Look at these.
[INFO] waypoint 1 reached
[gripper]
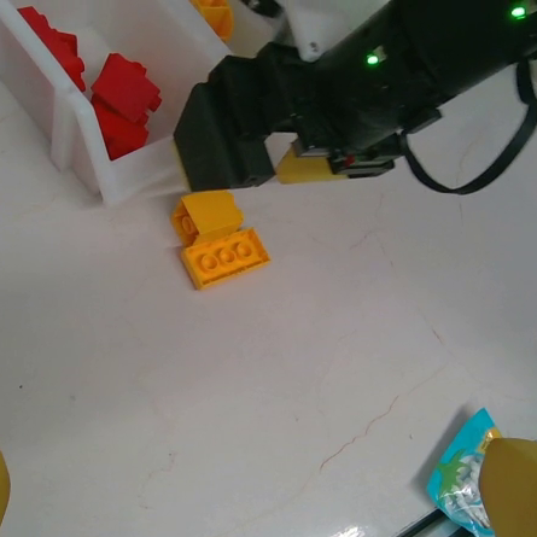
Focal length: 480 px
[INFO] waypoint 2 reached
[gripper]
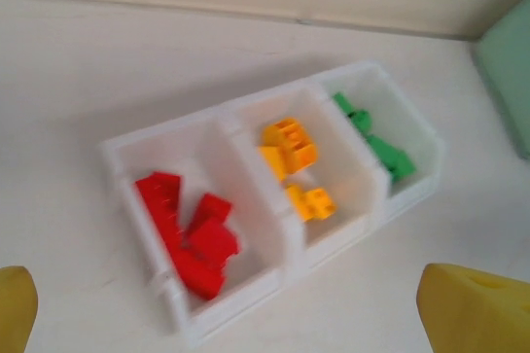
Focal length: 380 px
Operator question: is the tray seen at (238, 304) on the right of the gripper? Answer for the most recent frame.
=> Yes
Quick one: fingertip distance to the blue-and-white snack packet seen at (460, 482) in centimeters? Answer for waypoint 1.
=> 33.4
